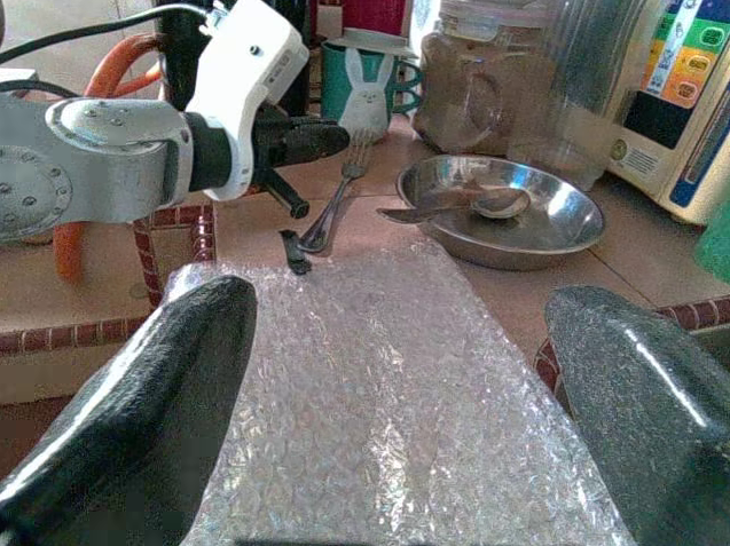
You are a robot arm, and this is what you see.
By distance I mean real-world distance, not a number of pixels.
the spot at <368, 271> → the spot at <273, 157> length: 0.102m
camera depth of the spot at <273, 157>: 0.308m
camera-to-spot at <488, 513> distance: 0.171m
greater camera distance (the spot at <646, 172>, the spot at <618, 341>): The spot at <646, 172>
